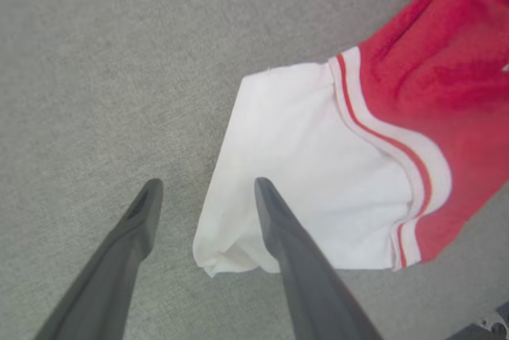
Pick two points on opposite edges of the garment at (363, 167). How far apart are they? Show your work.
Actual span ~ 13.5 cm
Edge pixels: (359, 44), (367, 268)
Span in pixels = sqrt((367 - 359)**2 + (268 - 44)**2) = 224 px
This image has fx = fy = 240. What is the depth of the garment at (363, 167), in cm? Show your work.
Distance from the camera = focal length * actual span / span in pixels = 240 * 13.5 / 224 = 14.5 cm
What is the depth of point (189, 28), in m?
0.16
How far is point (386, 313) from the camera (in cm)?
14.4
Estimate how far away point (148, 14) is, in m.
0.17
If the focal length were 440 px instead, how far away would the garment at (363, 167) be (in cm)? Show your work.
Distance from the camera = focal length * actual span / span in pixels = 440 * 13.5 / 224 = 26.5 cm
